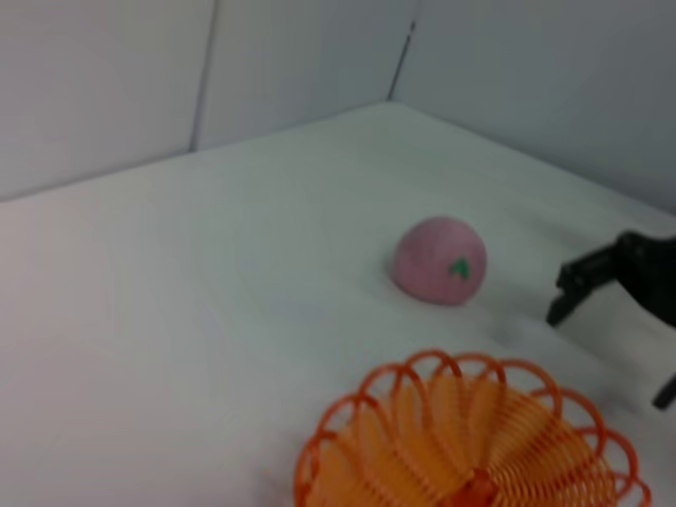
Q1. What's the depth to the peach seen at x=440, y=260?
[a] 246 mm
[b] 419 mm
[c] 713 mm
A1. b

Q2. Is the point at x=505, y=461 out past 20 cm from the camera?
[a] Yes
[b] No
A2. a

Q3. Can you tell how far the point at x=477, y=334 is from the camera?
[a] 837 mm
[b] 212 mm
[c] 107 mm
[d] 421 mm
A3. d

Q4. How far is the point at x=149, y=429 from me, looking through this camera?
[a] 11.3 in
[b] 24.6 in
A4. a

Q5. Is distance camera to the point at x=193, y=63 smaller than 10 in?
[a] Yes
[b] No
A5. b

